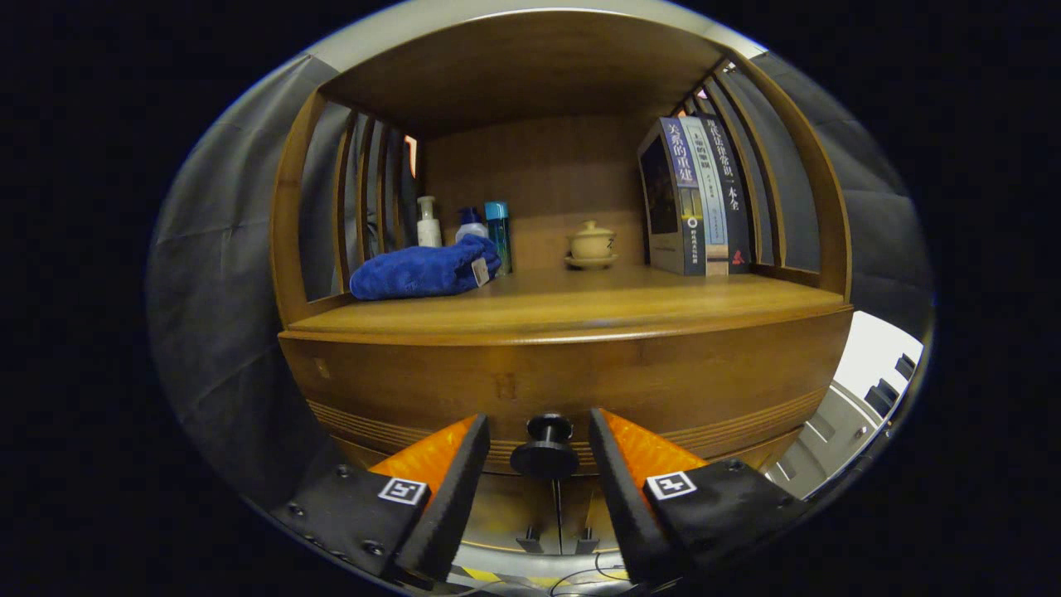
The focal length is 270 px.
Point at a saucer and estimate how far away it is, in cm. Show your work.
Position in the image: (592, 264)
Endpoints: (567, 263), (613, 261)
Apparent span = sqrt((613 - 567)**2 + (263 - 261)**2) = 46 px
Actual span ~ 7.6 cm
Depth = focal length * actual span / apparent span = 270 * 7.6 / 46 = 44.6 cm
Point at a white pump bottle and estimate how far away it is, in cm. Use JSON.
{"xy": [428, 222], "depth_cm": 47.6}
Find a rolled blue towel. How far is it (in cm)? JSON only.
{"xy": [422, 270], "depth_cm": 28.7}
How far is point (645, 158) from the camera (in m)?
0.36
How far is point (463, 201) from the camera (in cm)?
52.0
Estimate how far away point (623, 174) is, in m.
0.46
